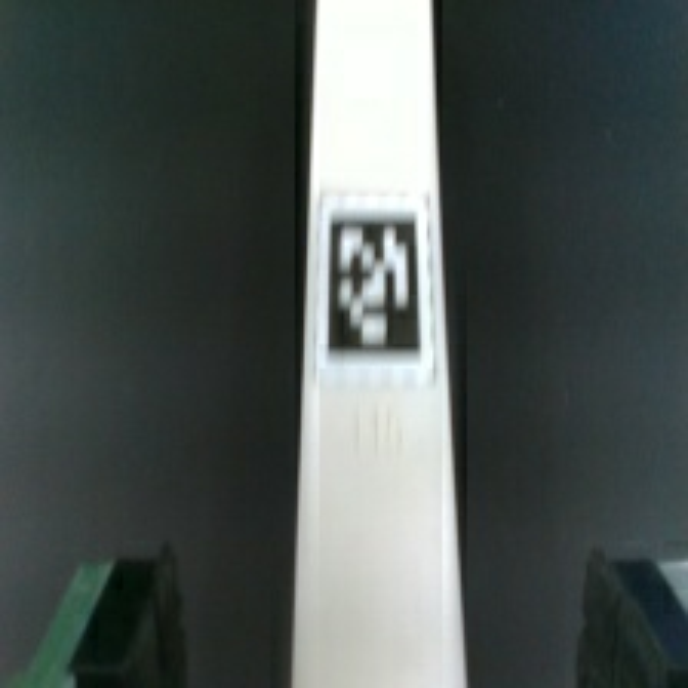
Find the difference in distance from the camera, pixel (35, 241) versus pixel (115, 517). 0.023 metres.
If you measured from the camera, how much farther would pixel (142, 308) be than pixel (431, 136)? 0.023 metres.
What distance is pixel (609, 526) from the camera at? 0.122 metres.
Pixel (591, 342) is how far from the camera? 0.136 metres.
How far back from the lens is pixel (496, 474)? 0.126 metres.
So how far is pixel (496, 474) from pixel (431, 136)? 0.051 metres.
